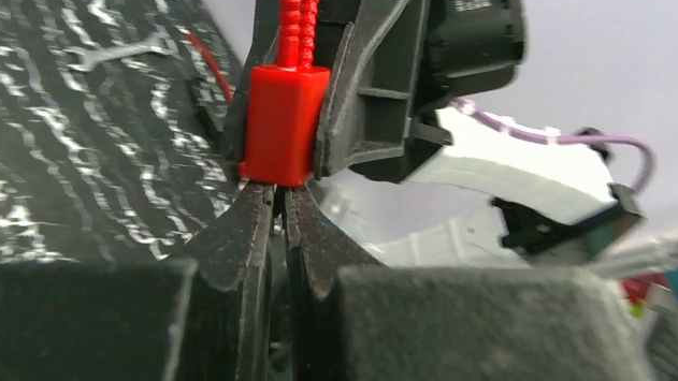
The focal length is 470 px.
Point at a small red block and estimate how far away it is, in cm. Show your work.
Pixel: (286, 90)
Opposite edges: (279, 184), (290, 70)
Apparent size = √((290 - 279)² + (184 - 70)²) = 115 px
Actual size ≈ 3.0 cm
Depth = focal length × actual size / apparent size = 470 × 3.0 / 115 = 12.3 cm
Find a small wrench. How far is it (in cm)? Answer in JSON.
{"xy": [153, 45], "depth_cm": 67.3}
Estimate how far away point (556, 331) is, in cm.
3.1
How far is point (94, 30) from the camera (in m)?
0.60
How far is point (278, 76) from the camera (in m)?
0.12
